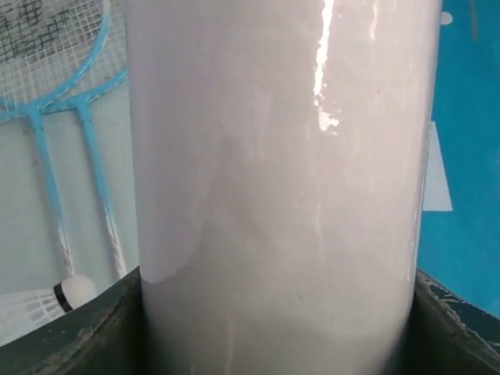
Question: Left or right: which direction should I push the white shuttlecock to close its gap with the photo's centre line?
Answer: Right

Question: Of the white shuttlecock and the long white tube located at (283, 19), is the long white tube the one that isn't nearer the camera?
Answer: No

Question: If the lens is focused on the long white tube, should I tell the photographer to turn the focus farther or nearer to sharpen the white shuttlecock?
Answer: Farther

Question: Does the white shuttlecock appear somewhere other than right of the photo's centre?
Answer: Yes

